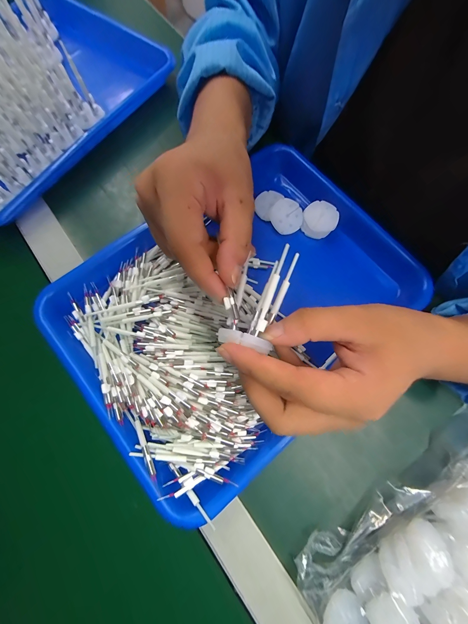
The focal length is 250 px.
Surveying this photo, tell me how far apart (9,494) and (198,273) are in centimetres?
78.6

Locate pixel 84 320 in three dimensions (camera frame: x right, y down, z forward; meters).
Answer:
(-0.143, 0.008, 0.239)

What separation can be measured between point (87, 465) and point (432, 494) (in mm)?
764

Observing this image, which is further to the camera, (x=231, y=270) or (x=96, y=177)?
(x=96, y=177)

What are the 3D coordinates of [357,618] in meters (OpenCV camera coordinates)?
(0.095, 0.235, 0.191)

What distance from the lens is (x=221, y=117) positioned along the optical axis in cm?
19.6

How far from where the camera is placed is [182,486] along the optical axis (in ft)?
0.651

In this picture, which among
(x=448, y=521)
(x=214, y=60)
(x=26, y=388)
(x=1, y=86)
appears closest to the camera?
(x=448, y=521)

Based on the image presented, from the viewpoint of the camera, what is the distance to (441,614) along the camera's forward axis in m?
0.176

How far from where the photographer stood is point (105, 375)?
0.217m

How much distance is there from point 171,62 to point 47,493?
899mm

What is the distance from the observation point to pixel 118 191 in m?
0.303

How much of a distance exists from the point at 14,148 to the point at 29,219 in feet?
0.318

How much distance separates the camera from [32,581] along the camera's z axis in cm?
50.0

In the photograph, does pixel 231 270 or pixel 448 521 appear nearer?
pixel 231 270

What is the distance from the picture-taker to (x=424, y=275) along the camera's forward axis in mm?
258

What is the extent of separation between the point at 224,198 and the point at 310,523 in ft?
0.910

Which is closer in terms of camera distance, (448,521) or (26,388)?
(448,521)

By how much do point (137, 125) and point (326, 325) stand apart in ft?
1.203

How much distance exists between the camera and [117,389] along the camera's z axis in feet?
0.707

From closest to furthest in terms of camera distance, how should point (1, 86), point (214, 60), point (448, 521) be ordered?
point (448, 521) < point (214, 60) < point (1, 86)

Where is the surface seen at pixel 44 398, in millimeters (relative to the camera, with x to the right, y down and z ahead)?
(-512, 233, 671)

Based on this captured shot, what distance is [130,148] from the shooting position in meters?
0.330
